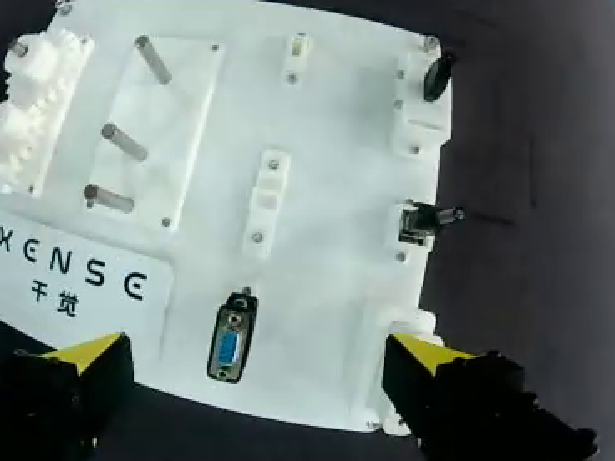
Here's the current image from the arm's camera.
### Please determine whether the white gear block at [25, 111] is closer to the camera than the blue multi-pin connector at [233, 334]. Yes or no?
no

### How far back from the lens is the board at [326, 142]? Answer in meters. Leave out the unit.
0.195

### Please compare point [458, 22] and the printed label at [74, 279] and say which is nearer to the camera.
printed label at [74, 279]

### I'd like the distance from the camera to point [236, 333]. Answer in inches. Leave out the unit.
5.5

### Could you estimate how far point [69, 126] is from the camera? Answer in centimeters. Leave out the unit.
18.3

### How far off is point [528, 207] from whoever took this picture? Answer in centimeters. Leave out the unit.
20.9

